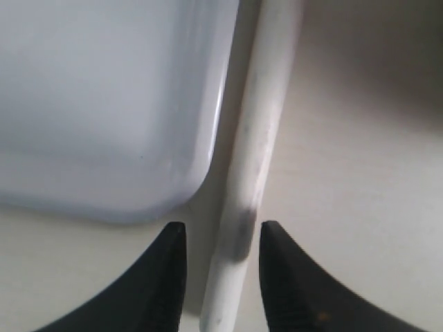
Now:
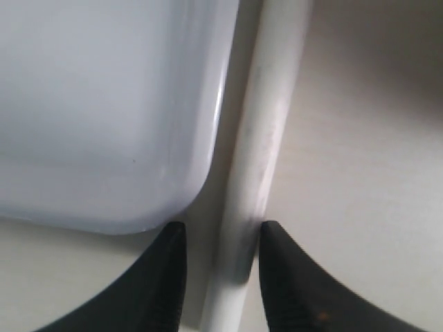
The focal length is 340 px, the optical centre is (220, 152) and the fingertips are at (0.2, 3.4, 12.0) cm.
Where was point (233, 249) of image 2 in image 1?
[232, 237]
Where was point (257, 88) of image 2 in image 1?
[254, 91]
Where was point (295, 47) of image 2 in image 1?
[288, 55]
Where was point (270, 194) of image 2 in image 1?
[266, 189]
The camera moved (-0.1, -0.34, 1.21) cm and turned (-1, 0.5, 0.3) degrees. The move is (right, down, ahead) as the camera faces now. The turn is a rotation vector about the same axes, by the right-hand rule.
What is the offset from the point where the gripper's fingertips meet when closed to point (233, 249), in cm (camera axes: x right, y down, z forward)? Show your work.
Same point in image 1: (232, 237)
Lens distortion: small
With the camera's turn undone = (232, 237) rotated by (1, -0.5, -0.3) degrees = (229, 231)
Disparity in y = 231 - 249 = -18 px
Pixels from centre = 231 - 152 = 79 px
Depth = (focal length * move down - pixels from centre * move ahead) / disparity = (340 * (-0.34) - 79 * 1.21) / (-18) = (-115.6 - 95.59) / (-18) = -211.19 / (-18) = 11.7 cm
Right of the camera = (x - centre x) * depth / focal length = (233 - 220) * 11.7 / 340 = 0.4 cm
Down from the camera = (y - centre y) * depth / focal length = (249 - 152) * 11.7 / 340 = 3.3 cm
Offset = (right, down, depth) - fingertips = (0.4, 3.3, 11.7) - (0.2, 3.4, 12.0) = (0.2, -0.1, -0.3) cm
Between the fingers? yes
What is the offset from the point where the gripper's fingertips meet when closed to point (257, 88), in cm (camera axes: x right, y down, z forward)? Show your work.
Same point in image 1: (254, 91)
Lens distortion: small
With the camera's turn undone = (254, 91) rotated by (1, -0.5, -0.3) degrees = (251, 85)
Disparity in x = 251 - 257 = -6 px, too small to triangulate
Depth by eye: about 10.8 cm
Right of the camera = (x - centre x) * depth / focal length = (257 - 220) * 10.8 / 340 = 1.2 cm
Down from the camera = (y - centre y) * depth / focal length = (88 - 152) * 10.8 / 340 = -2.0 cm
Offset = (right, down, depth) - fingertips = (1.2, -2.0, 10.8) - (0.2, 3.4, 12.0) = (1.0, -5.4, -1.2) cm
Between the fingers? no
